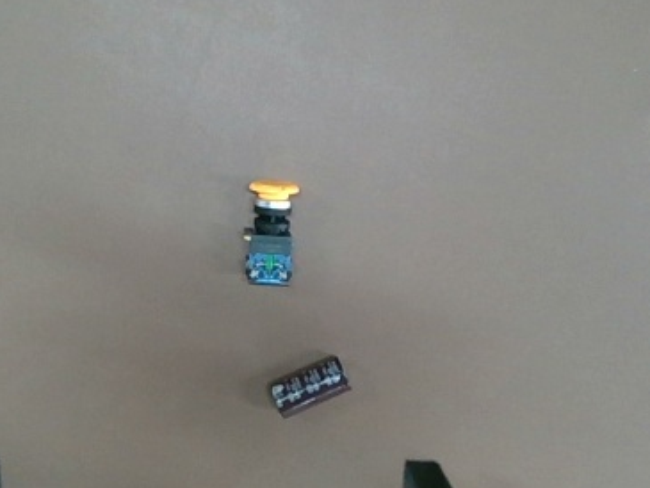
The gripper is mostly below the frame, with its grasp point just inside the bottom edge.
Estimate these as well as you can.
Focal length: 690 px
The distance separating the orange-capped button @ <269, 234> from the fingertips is 376mm.
